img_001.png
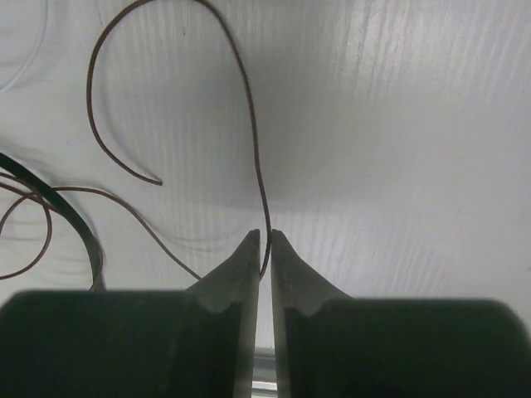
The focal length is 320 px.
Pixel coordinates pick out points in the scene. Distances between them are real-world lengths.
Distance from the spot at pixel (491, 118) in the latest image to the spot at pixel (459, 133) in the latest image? 0.014 metres
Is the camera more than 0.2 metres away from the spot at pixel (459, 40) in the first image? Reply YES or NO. NO
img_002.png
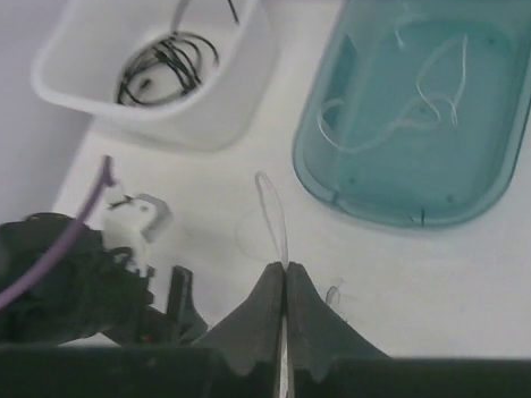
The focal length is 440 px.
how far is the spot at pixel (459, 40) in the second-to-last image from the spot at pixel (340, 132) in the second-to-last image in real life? 0.057 metres
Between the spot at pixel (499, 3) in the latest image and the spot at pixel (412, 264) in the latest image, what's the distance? 0.375 metres
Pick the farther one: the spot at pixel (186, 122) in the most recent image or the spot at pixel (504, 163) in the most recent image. the spot at pixel (186, 122) in the most recent image
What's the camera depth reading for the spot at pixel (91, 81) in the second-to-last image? 0.142 metres
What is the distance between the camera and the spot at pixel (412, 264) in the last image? 0.531 metres
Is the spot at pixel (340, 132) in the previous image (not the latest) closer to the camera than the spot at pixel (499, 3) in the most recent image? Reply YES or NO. YES
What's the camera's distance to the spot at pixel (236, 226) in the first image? 0.174 metres
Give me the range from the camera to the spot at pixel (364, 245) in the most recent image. 0.563 metres
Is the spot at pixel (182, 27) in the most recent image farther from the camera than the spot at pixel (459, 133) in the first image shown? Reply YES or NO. YES
